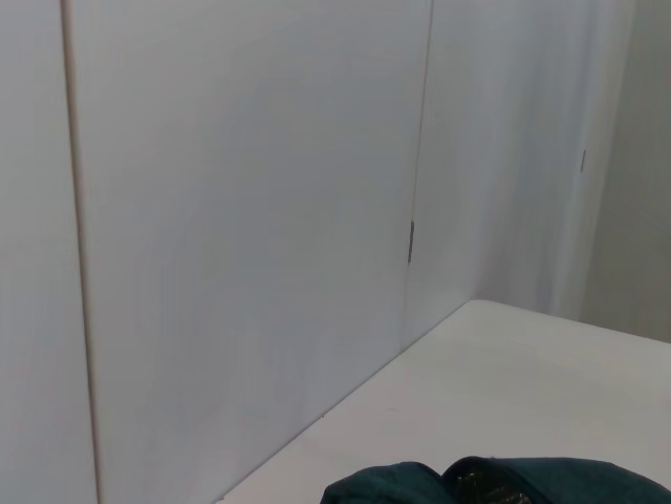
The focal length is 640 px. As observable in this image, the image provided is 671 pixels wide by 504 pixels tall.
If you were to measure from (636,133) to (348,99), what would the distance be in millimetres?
1355

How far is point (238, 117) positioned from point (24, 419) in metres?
0.202

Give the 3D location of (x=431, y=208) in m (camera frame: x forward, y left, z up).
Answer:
(0.678, -0.109, 0.050)

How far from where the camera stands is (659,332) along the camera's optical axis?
1.678m

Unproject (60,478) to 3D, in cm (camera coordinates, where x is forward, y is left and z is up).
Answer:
(33.3, 13.8, -11.5)

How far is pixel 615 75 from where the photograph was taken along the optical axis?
148.1cm

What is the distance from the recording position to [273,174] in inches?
16.87

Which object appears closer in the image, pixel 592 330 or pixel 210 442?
pixel 210 442

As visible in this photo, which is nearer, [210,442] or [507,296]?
[210,442]

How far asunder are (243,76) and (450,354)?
1.437 ft

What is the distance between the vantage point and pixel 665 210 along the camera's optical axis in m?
1.607

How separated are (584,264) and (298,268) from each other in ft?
4.377

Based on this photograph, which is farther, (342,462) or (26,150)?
(342,462)

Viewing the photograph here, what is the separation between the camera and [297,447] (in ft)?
1.730

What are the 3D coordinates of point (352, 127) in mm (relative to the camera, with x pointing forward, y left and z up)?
(503, -19, 101)

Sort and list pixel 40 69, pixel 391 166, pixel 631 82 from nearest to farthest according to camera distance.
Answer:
pixel 40 69 < pixel 391 166 < pixel 631 82

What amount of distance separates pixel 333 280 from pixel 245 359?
0.383ft

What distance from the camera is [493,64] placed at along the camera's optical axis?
740 mm

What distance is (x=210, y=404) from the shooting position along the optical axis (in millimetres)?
426

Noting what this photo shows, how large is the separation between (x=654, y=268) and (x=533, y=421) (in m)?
1.243

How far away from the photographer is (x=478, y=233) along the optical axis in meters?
0.832

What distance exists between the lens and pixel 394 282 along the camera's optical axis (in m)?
0.640

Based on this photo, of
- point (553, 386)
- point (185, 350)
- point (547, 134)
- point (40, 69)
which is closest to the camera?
point (40, 69)
